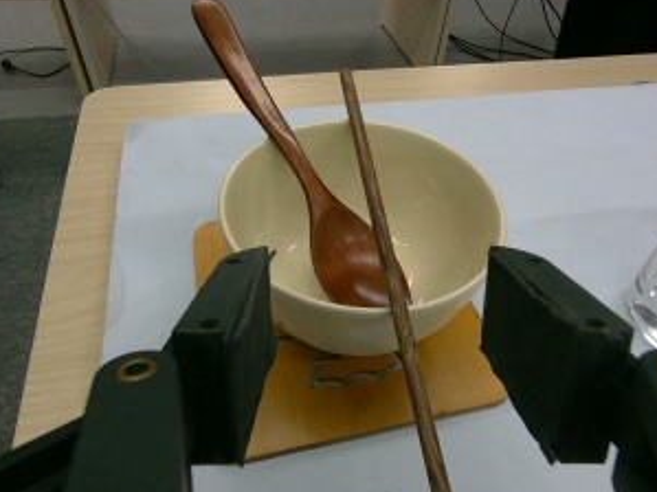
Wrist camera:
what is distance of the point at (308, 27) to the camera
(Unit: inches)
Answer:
85 in.
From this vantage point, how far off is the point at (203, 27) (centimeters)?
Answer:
23 cm.
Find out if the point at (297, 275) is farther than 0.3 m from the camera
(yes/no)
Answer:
No.
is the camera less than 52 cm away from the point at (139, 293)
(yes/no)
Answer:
Yes.
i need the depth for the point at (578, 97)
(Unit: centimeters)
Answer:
42 cm.
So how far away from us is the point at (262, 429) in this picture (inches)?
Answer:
8 in.
